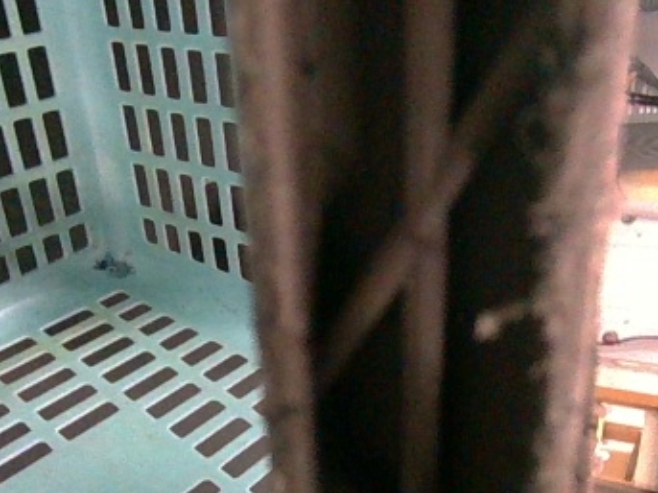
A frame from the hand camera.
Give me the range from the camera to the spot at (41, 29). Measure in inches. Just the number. 12.1
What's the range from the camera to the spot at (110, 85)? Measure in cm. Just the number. 32.0
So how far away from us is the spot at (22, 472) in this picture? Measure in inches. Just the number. 10.3
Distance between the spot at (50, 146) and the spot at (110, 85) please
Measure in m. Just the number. 0.036
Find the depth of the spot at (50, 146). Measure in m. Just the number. 0.326
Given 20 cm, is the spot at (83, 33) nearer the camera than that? No.
